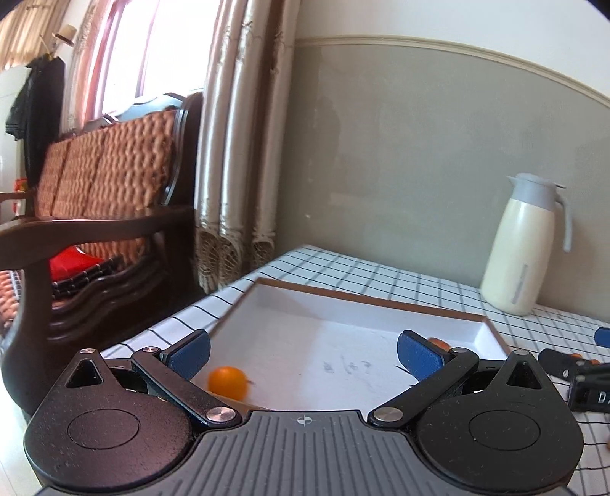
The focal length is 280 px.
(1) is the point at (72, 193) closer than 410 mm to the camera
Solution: No.
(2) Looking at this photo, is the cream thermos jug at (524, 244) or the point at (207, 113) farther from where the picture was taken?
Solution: The point at (207, 113).
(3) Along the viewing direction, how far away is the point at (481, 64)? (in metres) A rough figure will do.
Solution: 0.44 m.
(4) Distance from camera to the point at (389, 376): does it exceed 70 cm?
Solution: No.
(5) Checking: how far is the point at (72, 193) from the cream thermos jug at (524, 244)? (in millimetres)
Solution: 1569 mm.
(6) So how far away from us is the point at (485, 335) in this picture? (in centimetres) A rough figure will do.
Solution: 33 cm.
